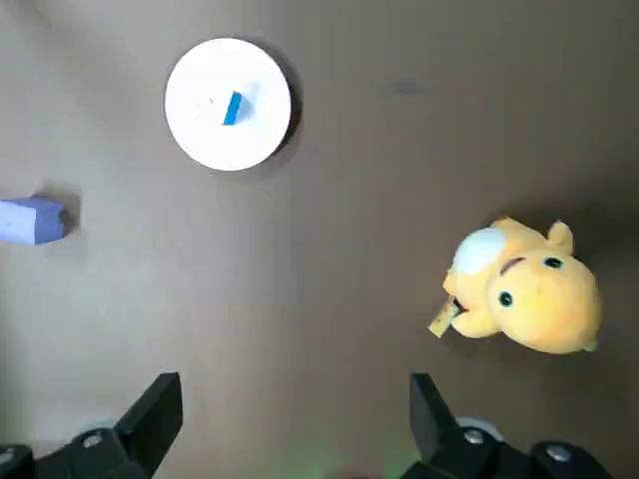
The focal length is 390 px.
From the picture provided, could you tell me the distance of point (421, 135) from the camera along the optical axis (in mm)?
563

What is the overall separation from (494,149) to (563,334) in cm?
28.6

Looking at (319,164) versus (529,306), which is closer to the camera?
(529,306)

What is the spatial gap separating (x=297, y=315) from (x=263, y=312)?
0.056m

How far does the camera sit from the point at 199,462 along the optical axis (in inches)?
27.62

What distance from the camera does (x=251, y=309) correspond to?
635mm

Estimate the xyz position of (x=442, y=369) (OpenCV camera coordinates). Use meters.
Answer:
(0.201, 0.212, 0.634)

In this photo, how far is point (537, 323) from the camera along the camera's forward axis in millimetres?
394

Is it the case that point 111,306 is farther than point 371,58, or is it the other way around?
point 111,306

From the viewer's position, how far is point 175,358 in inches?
26.07

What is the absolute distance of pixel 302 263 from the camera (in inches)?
24.17

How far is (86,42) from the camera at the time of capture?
0.568 metres

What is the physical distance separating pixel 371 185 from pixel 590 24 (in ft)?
1.186

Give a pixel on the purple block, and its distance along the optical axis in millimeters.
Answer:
(30, 222), 562 millimeters

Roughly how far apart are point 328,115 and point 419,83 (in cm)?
13.7

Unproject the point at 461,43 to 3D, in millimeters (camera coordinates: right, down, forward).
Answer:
(197, -276, 535)

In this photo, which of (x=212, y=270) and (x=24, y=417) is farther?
(x=24, y=417)

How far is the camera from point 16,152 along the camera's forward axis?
0.608 meters
